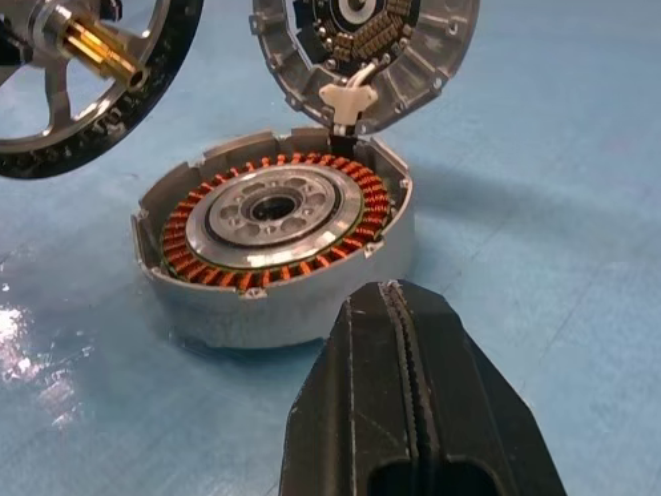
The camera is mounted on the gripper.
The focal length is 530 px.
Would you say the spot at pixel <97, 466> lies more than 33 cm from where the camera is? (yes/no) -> no
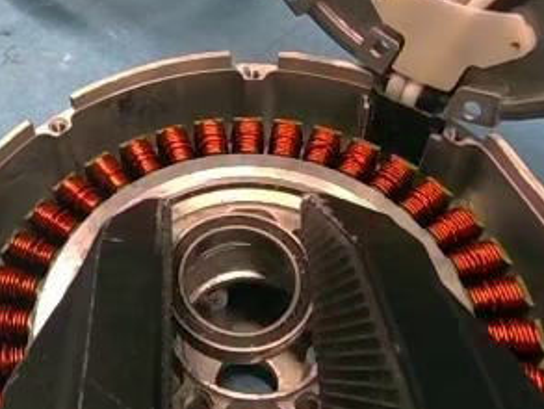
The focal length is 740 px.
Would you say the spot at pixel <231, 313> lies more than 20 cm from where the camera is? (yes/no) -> no
